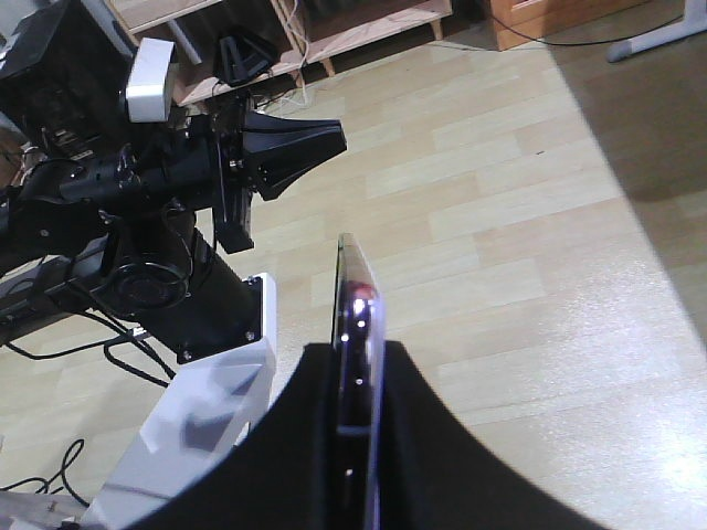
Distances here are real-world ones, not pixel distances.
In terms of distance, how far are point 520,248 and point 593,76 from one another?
704 millimetres

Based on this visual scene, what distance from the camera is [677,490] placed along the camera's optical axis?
1.006 metres

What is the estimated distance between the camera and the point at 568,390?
1.185 m

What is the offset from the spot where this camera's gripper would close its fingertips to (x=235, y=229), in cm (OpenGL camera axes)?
(-7.9, 4.2, -24.6)

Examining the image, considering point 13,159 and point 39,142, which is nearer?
point 39,142

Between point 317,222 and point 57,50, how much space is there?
116.2 cm

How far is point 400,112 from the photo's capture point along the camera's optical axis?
6.598ft

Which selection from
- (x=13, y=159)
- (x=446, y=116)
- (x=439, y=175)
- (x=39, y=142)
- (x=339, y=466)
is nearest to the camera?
(x=339, y=466)

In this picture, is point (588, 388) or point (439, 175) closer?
point (588, 388)

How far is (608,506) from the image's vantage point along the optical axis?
1.031 meters

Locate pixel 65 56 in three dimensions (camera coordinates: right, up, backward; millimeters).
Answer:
(-1064, 700, -2036)

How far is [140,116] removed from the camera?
354 mm

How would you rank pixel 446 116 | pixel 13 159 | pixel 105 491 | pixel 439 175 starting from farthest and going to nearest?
1. pixel 13 159
2. pixel 446 116
3. pixel 439 175
4. pixel 105 491

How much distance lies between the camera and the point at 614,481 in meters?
1.051

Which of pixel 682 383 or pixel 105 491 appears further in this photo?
pixel 682 383

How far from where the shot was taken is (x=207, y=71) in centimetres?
249.7

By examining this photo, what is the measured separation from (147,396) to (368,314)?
1678mm

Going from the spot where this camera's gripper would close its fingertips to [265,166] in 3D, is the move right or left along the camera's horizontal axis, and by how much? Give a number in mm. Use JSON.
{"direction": "left", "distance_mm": 65}

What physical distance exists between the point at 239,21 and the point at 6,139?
1.220 m

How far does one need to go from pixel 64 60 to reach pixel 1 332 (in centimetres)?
189.6

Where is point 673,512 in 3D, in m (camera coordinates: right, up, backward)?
(0.570, -0.478, -0.987)

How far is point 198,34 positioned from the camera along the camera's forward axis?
2520mm

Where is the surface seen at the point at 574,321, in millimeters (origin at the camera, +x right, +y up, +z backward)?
(510, -175, -1276)

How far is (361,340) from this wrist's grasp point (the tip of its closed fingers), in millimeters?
29

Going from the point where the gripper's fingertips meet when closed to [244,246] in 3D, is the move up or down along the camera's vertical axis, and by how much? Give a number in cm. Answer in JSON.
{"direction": "up", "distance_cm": 3.0}

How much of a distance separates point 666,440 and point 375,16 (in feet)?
6.081

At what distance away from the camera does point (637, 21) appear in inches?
72.39
